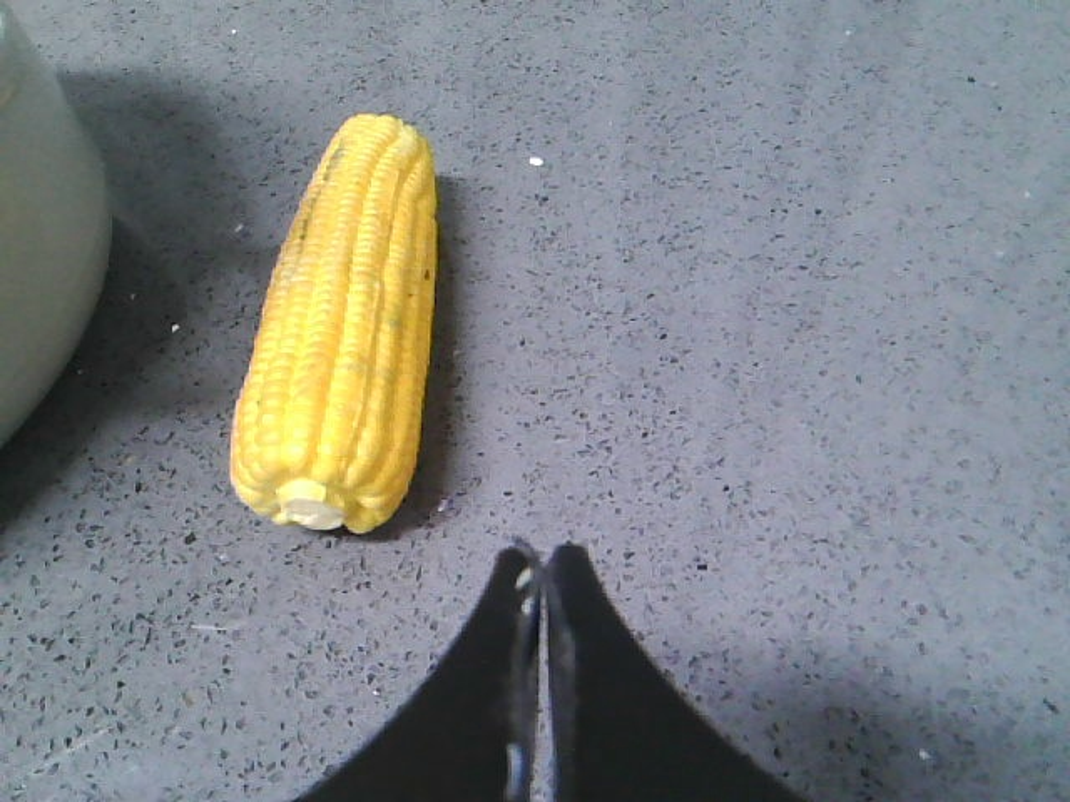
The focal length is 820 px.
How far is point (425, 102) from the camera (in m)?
0.366
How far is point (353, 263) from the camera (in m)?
0.242
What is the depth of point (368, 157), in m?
0.275
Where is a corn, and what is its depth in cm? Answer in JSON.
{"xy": [325, 438], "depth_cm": 20.8}
